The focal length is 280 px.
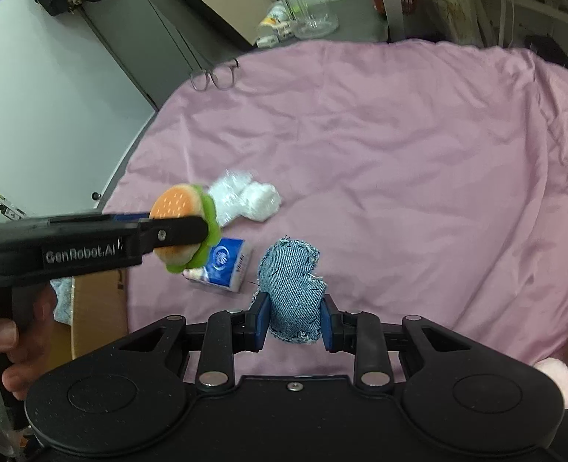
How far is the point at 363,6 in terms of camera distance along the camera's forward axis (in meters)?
0.579

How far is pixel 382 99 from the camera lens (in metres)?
0.325

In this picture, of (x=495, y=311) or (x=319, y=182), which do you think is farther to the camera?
(x=319, y=182)

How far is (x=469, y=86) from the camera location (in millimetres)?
280

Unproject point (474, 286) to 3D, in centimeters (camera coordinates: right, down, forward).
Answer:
(15.6, 4.5, 18.5)

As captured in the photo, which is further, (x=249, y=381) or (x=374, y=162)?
(x=374, y=162)

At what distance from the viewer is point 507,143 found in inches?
9.14

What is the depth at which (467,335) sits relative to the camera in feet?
0.525

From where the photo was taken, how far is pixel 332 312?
0.351ft

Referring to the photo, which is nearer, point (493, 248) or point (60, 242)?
point (60, 242)

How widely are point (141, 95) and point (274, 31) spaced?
1183 mm

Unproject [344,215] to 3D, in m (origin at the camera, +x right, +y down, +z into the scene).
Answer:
(0.059, -0.015, 0.266)

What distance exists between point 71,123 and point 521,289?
65.42 inches

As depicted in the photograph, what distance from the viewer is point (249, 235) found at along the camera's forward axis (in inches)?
11.94

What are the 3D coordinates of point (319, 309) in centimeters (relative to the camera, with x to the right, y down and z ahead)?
(1.7, 3.8, 12.8)

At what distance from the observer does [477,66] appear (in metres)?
0.287

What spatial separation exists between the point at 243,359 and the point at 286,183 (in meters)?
0.198

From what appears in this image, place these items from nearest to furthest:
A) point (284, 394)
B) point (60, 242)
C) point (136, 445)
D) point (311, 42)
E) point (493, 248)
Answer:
point (136, 445) < point (284, 394) < point (60, 242) < point (493, 248) < point (311, 42)

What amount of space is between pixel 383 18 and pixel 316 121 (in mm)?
482

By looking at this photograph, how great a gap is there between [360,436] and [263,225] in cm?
27.0

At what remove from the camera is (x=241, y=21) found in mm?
607

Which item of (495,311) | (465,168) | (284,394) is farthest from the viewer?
(465,168)

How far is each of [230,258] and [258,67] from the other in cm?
38.9
